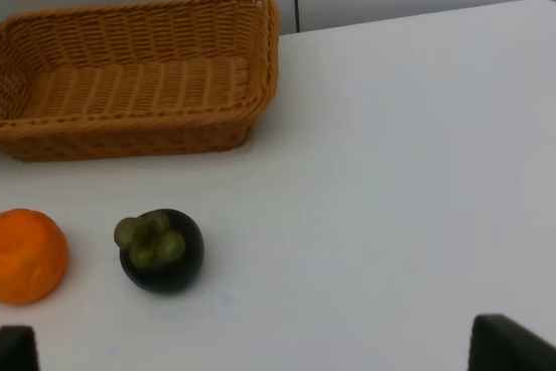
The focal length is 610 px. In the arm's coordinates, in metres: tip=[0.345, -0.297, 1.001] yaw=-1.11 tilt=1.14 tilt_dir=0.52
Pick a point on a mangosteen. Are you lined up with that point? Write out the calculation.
Mangosteen: pixel (160, 249)
Where the gripper would land, going straight down: below the image
Offset right in the image ≈ -0.072 m
Offset up in the image ≈ 0.197 m
Image right, in the arm's axes = (cos(yaw), sin(yaw)) = (cos(-1.11), sin(-1.11)) = (0.445, -0.896)
Image up, in the arm's axes = (-sin(yaw), cos(yaw)) = (0.896, 0.445)
Move = offset right * image right + offset up * image up = -0.072 * (0.445, -0.896) + 0.197 * (0.896, 0.445) = (0.144, 0.152) m
Goal = tip + move = (0.345, -0.297) + (0.144, 0.152) = (0.489, -0.145) m
Length of the move = sqrt(0.144^2 + 0.152^2) = 0.209 m
Lined up (within 0.02 m)? 0.209 >= 0.02, so no
